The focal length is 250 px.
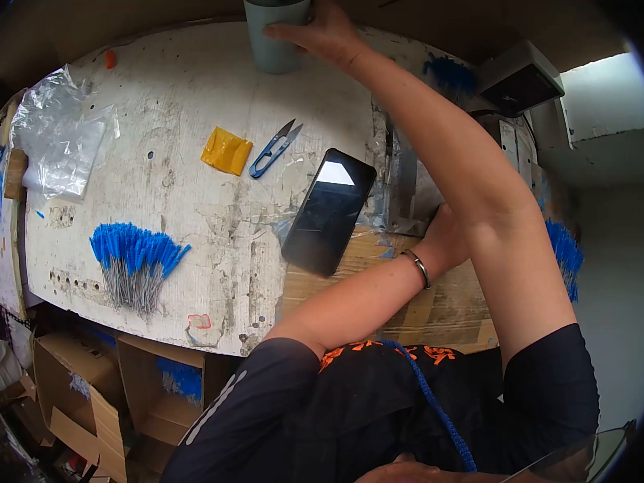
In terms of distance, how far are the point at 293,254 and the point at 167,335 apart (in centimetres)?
24.8

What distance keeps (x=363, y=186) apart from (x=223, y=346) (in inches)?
12.48

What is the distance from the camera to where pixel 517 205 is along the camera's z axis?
159mm

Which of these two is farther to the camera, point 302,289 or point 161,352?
point 161,352

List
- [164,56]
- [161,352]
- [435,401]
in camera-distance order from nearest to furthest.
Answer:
1. [435,401]
2. [164,56]
3. [161,352]

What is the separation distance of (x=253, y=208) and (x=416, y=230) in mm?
237

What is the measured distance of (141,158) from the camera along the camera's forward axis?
296 mm

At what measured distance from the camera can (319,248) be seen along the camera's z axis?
332 millimetres

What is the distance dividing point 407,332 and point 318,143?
0.324 meters

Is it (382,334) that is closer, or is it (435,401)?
(435,401)

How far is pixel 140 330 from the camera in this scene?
31.2 centimetres

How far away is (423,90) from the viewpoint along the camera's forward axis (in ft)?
0.614

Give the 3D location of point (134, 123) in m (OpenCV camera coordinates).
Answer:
(-0.304, -0.198, 0.287)

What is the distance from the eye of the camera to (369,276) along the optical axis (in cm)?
31.6

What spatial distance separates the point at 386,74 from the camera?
0.651 ft

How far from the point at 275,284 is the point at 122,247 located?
23.1 centimetres

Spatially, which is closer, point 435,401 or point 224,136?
point 435,401

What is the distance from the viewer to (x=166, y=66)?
28.5 cm

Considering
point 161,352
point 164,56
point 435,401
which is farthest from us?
point 161,352

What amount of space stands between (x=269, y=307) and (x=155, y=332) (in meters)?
0.204

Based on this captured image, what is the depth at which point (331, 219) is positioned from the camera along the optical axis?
0.329 meters

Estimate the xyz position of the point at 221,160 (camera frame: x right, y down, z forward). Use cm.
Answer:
(-13.6, -11.1, 30.5)

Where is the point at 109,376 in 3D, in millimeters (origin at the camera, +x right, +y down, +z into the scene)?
(-817, 528, 584)
